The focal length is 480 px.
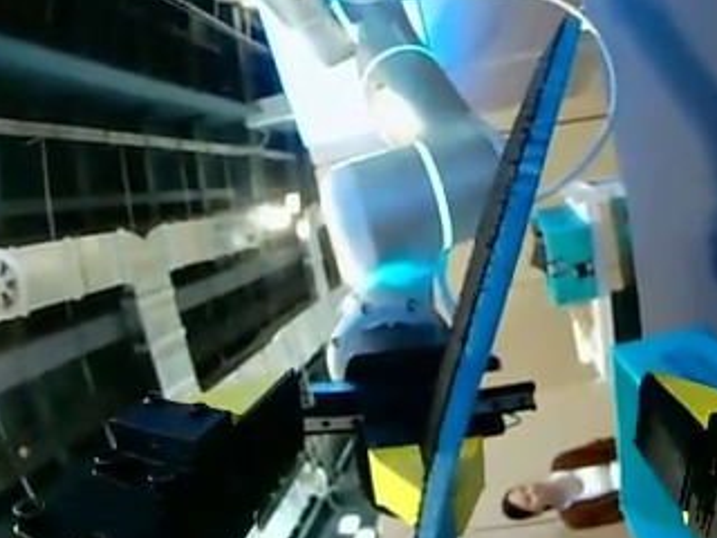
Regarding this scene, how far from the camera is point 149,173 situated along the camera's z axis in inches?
187.68

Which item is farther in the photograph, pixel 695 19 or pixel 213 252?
pixel 213 252

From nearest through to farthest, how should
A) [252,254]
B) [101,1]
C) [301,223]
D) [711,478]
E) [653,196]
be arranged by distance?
[711,478] → [653,196] → [101,1] → [252,254] → [301,223]

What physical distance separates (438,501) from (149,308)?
5.093 m

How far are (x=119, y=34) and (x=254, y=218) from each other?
123.09 inches

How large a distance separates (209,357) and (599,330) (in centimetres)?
477.8

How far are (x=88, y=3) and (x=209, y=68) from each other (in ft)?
6.736

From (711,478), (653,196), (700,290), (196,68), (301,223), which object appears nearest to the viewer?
(711,478)

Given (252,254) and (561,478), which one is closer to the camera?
(561,478)

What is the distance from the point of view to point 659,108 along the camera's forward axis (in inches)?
21.95

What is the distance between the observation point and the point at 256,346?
6.269m

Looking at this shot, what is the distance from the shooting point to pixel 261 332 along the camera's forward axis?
21.082 feet

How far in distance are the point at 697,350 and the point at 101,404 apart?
4627 millimetres

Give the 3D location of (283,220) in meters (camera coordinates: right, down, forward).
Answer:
(-1.146, -0.697, 7.108)

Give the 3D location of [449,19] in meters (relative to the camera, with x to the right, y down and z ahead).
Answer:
(0.356, -1.071, 1.811)

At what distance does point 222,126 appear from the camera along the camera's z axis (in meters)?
5.970

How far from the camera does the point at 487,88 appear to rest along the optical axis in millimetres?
1987

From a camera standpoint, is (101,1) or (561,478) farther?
(101,1)

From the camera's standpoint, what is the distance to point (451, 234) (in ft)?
1.335

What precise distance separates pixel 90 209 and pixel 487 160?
15.011 feet

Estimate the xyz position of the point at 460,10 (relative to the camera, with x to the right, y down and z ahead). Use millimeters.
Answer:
(402, -1110, 1787)

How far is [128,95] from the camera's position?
4437mm

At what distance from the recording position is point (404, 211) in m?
0.394
